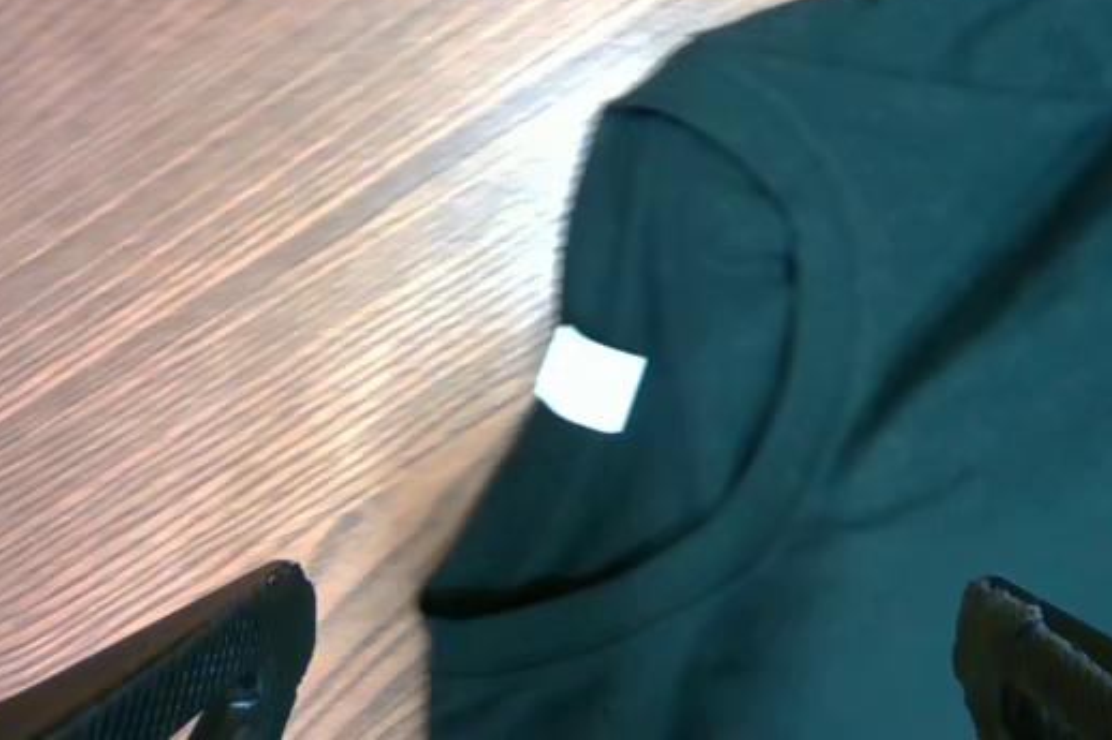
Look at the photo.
In relation to the small white label, is the black garment near (x=945, y=247) right or left in the image?
Right
Is the small white label too wide to grasp if the fingers open to 7 cm? Reply YES or NO.
NO
The black garment near (x=945, y=247) stays where it is. Does the small white label need to move up or down in the image to get there?
Up
